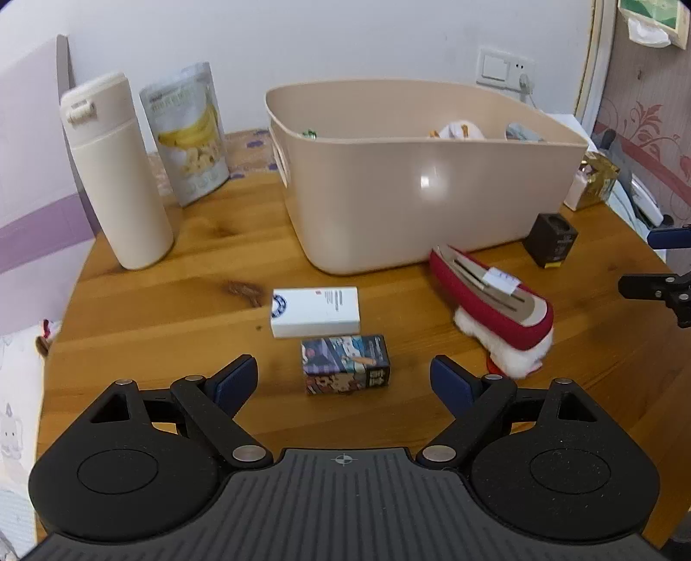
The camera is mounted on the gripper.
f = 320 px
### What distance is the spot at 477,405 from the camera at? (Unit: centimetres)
8.0 centimetres

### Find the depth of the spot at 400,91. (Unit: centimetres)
33.5 centimetres

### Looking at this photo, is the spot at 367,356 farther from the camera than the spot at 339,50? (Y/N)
N

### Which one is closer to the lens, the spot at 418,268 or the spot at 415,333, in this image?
the spot at 415,333

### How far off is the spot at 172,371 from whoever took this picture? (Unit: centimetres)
19.6 centimetres

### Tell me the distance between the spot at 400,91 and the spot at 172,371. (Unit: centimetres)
37.4 centimetres

